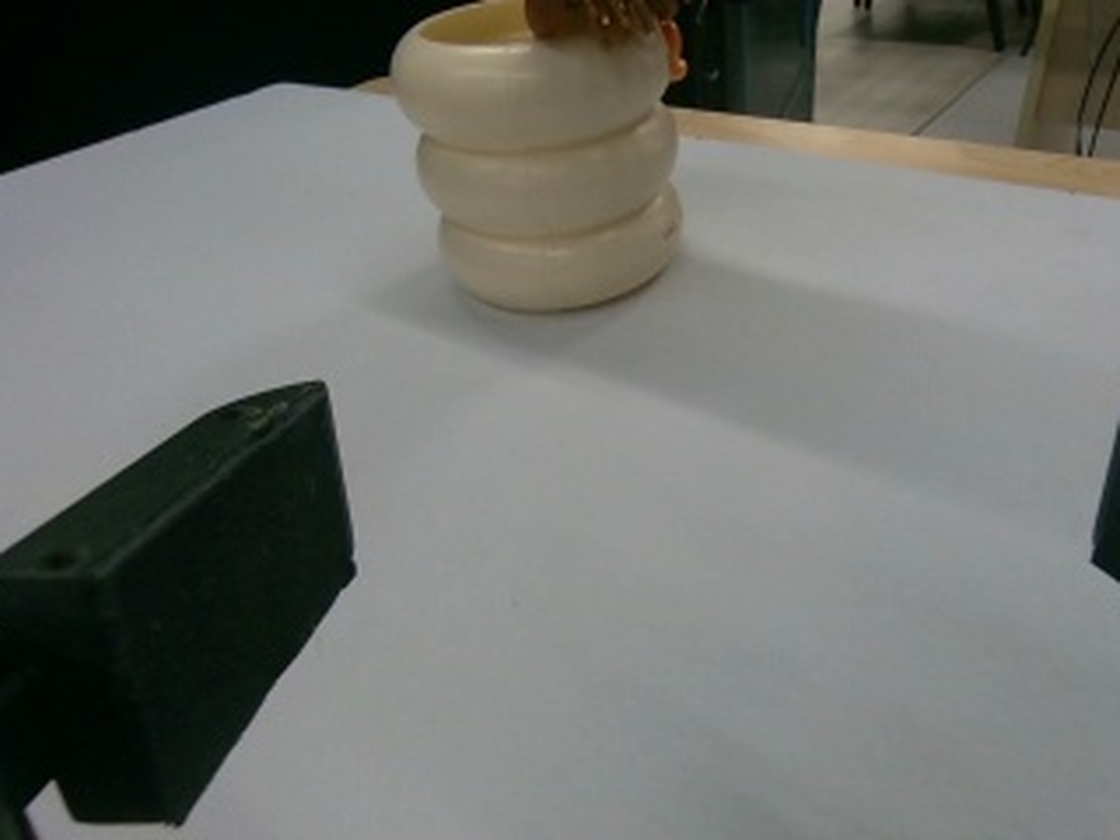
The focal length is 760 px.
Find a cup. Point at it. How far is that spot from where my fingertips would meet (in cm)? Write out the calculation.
Where the fingertips would meet: pixel (727, 463), depth ≈ 11.2 cm
Cup: pixel (540, 155), depth ≈ 26.7 cm
Forward = object depth − fingertip depth = 26.7 − 11.2 = 15.5 cm
Right of the fingertips ≈ -5.3 cm
Down from the fingertips ≈ -9.9 cm
Distance = √(forward² + right² + down²) = √(15.5² + (-5.3)² + (-9.9)²) = 19.1 cm
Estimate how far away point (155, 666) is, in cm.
6.1
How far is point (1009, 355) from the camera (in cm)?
26.2
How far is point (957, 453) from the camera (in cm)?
22.6
